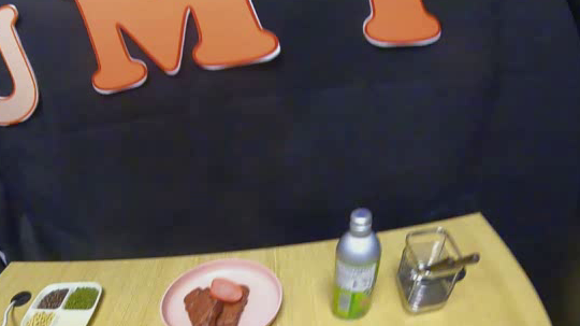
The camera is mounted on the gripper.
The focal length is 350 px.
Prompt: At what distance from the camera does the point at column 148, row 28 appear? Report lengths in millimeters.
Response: 537 mm

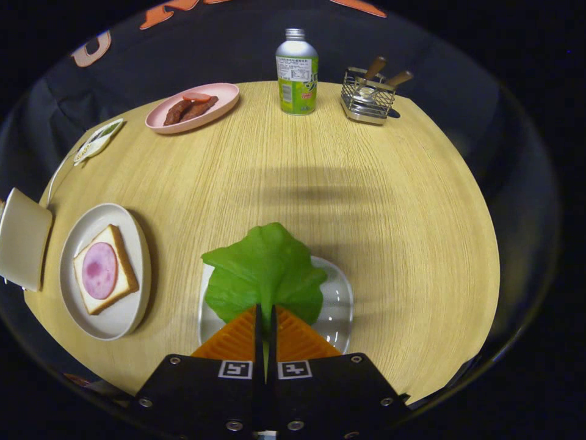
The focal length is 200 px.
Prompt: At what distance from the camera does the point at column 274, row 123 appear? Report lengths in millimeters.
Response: 284 mm

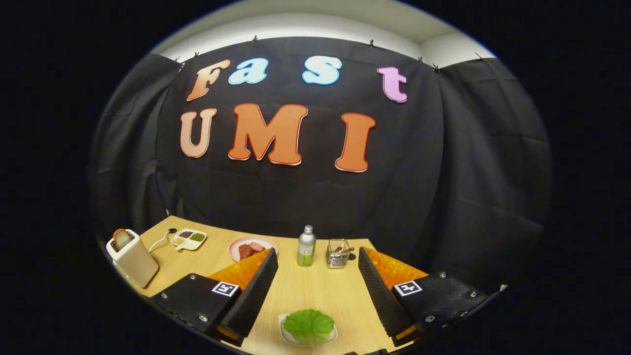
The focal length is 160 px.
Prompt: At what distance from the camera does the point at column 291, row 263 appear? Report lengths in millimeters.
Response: 503 mm

